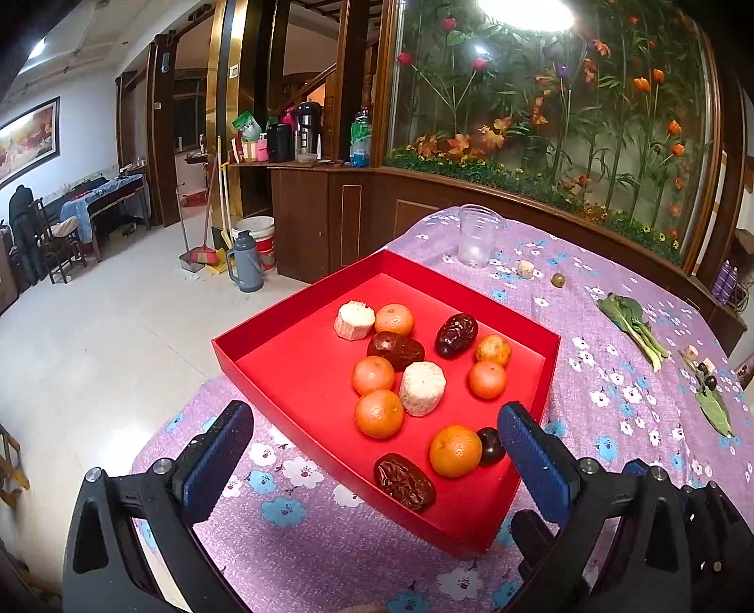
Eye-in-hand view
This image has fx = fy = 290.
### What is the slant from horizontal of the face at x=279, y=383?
4 degrees

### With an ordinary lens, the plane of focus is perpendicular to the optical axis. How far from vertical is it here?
36 degrees

